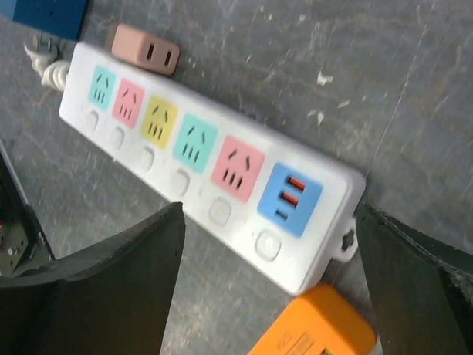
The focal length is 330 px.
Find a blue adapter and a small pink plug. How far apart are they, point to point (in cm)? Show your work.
Blue adapter: pixel (45, 4), depth ≈ 33.4 cm
Small pink plug: pixel (143, 50), depth ≈ 25.5 cm
Difference across the image ≈ 15.1 cm
Depth difference = 33.4 - 25.5 = 7.9 cm
Distance = √(difference across the image² + depth difference²) = √(15.1² + 7.9²) = 17.0 cm
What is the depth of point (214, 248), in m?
0.262
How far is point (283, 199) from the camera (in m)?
0.196
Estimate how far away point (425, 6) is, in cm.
18.5
